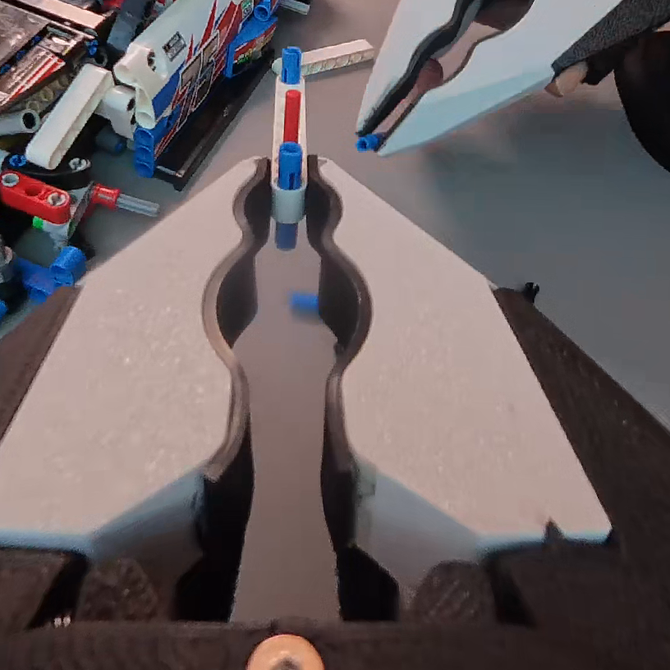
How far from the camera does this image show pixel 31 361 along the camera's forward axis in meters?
0.082

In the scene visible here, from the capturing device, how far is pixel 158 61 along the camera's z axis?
21.1 centimetres

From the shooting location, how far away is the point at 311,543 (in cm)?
18.5

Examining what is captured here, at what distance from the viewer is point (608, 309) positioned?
254 mm

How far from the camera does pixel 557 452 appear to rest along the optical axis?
0.077m

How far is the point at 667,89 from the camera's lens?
1.041 feet

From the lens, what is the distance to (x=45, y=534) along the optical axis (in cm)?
6.6

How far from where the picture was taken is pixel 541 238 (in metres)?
0.267

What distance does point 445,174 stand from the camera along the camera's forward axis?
27.6cm
